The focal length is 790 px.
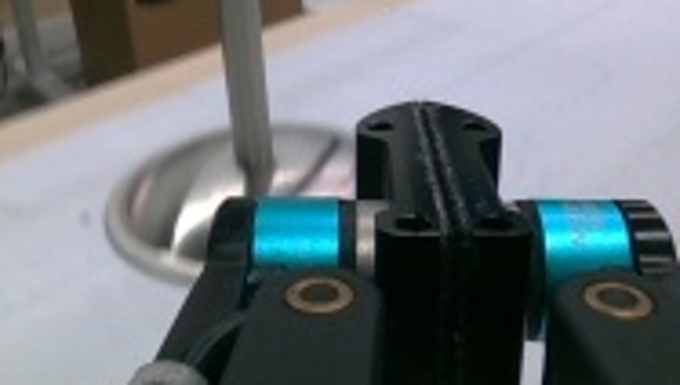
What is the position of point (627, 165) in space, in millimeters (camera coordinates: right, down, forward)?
(147, -14, 403)

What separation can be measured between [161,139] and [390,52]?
0.599ft

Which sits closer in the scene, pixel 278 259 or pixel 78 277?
pixel 278 259

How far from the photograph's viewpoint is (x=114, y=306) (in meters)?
0.328

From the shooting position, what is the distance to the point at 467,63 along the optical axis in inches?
20.85

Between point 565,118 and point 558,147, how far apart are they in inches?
1.50

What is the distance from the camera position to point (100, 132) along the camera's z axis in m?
0.466

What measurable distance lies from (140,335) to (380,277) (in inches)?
9.95

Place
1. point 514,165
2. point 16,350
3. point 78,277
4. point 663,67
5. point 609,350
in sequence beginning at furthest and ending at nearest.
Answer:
1. point 663,67
2. point 514,165
3. point 78,277
4. point 16,350
5. point 609,350

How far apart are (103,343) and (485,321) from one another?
0.850 ft

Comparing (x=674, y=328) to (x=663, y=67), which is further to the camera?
(x=663, y=67)

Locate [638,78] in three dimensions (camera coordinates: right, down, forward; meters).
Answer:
(0.190, -0.073, 0.496)

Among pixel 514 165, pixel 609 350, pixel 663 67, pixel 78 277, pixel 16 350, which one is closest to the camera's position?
pixel 609 350

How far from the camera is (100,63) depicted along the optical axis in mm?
1947

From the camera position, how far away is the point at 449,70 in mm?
523

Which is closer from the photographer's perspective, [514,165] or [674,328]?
[674,328]

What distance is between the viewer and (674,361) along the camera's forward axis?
0.061m

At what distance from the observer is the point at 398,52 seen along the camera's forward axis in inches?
21.76

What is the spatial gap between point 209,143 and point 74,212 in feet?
0.256

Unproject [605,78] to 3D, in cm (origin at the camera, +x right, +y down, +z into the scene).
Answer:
(17.0, -7.4, 49.8)

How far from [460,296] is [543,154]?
354mm

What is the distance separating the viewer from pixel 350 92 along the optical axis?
500mm

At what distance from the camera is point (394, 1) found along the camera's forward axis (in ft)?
2.150
